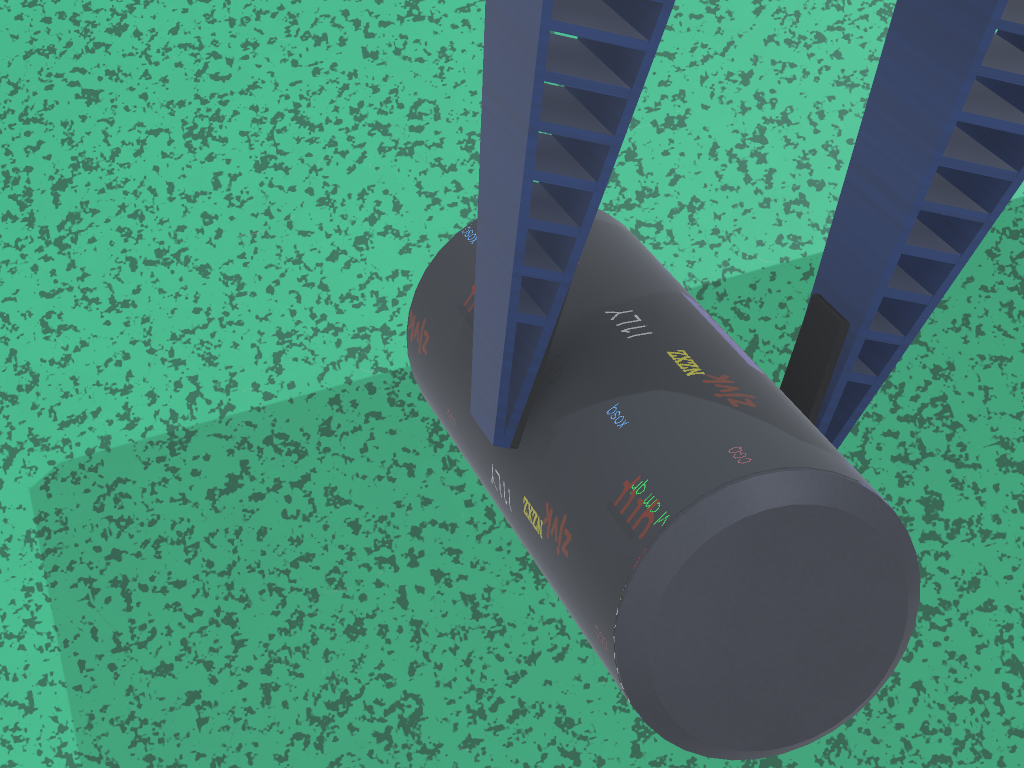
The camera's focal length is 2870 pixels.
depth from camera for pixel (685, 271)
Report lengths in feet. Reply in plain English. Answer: The image puts pixel (685, 271) at a depth of 5.6 ft.
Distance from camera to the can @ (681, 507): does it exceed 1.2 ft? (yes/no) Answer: yes
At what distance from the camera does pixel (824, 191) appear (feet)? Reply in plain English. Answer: The camera sees pixel (824, 191) at a depth of 5.7 ft.
